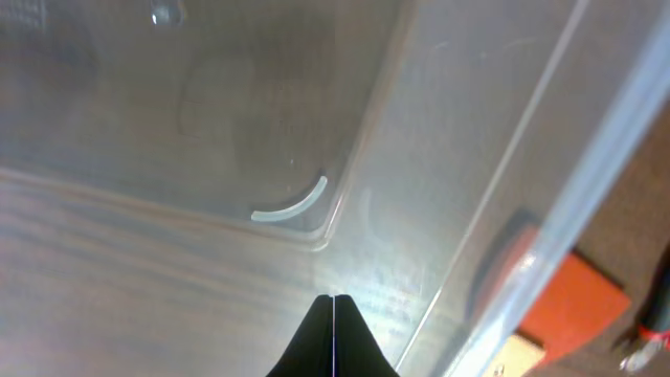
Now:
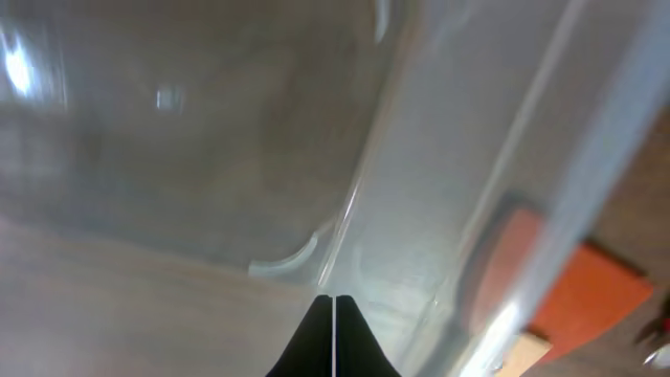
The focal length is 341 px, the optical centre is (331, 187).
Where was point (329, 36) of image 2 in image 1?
[372, 58]
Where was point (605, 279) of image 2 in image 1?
[593, 290]
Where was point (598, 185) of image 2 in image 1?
[591, 206]
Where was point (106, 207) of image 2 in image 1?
[131, 211]
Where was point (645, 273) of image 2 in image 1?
[623, 286]
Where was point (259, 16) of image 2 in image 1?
[310, 34]
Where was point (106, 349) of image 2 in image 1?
[109, 360]
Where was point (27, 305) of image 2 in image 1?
[28, 312]
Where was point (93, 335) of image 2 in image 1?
[97, 345]
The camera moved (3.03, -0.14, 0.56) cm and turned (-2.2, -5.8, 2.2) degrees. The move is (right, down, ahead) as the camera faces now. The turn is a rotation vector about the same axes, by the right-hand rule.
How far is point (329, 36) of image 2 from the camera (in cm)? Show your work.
Same point in image 1: (372, 58)
Lens distortion: small
With the camera's turn undone = (372, 58) rotated by (2.2, 5.8, -2.2) degrees = (403, 38)
Parallax in x = 403 - 329 = 74 px
Pixels from centre = 403 - 331 = 72 px
Depth = (focal length · move right - pixels from centre · move ahead) / parallax = (341 · 3.03 - 72 · 0.56) / 74 = (1033.23 - 40.32) / 74 = 992.91 / 74 = 13.4 cm
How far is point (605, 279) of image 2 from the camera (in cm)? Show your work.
Same point in image 1: (593, 290)
Lens distortion: small
With the camera's turn undone = (593, 290) rotated by (2.2, 5.8, -2.2) degrees = (653, 273)
Parallax in x = 653 - 605 = 48 px
Pixels from centre = 653 - 331 = 322 px
Depth = (focal length · move right - pixels from centre · move ahead) / parallax = (341 · 3.03 - 322 · 0.56) / 48 = (1033.23 - 180.32) / 48 = 852.91 / 48 = 17.8 cm
